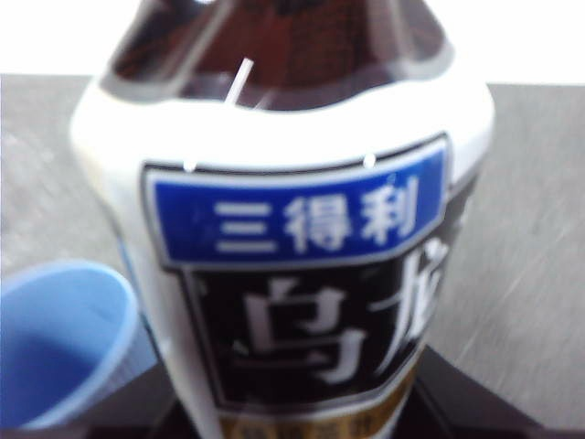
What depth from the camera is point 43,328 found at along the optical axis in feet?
0.677

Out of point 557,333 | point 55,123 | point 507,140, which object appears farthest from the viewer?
point 55,123

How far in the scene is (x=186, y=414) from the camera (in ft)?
0.265

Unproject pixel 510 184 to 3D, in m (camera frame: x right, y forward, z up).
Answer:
(0.204, 0.401, 0.033)

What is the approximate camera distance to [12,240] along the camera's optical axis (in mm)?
397

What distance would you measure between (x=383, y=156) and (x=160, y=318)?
0.130 ft

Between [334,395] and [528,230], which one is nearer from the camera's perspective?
[334,395]

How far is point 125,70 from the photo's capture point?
0.115 meters

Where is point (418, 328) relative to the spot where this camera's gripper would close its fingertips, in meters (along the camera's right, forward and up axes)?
(0.043, 0.030, -0.011)

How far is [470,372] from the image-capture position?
0.261 meters

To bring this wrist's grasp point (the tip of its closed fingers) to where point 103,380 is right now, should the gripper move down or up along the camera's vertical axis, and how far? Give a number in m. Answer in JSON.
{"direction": "down", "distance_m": 0.030}

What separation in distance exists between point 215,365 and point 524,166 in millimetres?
438

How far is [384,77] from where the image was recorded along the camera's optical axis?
0.429ft

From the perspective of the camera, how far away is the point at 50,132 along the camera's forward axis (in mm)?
573

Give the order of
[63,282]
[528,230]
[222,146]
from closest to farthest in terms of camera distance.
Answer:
[222,146] → [63,282] → [528,230]

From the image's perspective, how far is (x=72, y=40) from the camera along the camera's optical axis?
66.4cm

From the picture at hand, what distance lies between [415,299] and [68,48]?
753 mm

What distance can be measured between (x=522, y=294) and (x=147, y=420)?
301mm

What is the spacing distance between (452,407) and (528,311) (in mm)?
260

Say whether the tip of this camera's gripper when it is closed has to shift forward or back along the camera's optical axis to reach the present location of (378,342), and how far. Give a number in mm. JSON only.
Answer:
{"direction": "back", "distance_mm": 54}

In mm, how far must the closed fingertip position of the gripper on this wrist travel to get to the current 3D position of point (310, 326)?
73

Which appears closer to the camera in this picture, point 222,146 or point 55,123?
point 222,146

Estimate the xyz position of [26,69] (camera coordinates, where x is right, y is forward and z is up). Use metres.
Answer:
(-0.469, 0.709, 0.257)

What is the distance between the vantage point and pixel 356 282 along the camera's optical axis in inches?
1.85

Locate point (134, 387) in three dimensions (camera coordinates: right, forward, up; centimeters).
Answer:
(-3.1, 7.9, -3.2)

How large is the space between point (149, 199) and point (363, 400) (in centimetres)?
4.2

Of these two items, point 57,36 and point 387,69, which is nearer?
point 387,69
